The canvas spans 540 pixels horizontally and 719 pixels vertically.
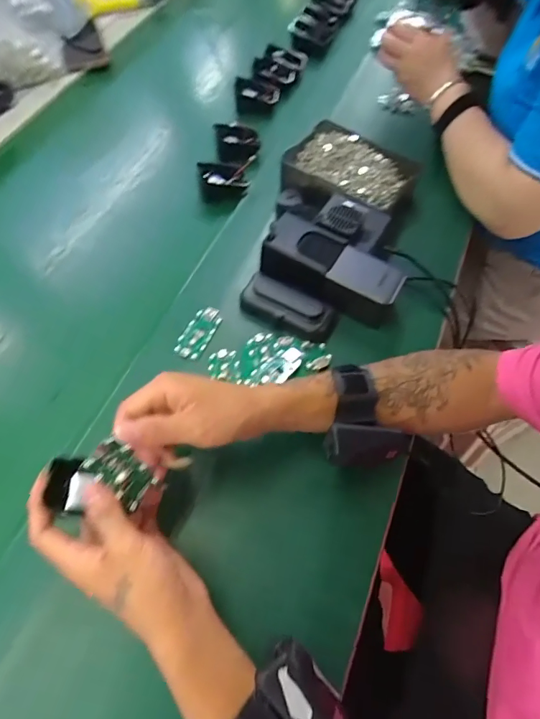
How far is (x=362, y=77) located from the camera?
0.80 m

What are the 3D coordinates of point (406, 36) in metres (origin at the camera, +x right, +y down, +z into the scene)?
(0.195, -0.459, 0.619)

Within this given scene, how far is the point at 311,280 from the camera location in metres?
0.48

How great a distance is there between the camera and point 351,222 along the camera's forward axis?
50.4cm

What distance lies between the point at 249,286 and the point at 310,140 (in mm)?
261

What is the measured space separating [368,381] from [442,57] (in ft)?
1.99

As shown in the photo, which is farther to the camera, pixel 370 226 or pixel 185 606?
pixel 370 226

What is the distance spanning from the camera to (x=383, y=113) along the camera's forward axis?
28.91 inches

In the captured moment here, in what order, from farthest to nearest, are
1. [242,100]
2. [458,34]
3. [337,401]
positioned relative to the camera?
[458,34] → [242,100] → [337,401]

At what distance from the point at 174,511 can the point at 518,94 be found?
63.9cm

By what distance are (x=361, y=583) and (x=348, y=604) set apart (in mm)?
22

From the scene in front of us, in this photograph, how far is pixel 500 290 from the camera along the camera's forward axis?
2.190 ft

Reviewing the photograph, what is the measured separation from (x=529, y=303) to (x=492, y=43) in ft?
1.63

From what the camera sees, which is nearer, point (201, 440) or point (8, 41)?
point (201, 440)

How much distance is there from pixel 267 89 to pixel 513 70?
1.192 feet

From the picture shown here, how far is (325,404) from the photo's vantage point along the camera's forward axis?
37.6 centimetres

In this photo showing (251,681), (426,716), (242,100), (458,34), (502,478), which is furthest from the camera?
(458,34)

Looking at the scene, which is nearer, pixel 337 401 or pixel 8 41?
pixel 337 401

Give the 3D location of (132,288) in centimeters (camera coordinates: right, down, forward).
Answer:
(-25.8, -13.4, 81.6)

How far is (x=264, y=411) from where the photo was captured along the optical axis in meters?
0.36

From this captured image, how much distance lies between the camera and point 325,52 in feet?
2.69

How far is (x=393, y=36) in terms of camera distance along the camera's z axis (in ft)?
2.03

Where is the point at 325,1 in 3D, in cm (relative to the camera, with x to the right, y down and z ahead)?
(10.9, -69.8, 84.8)
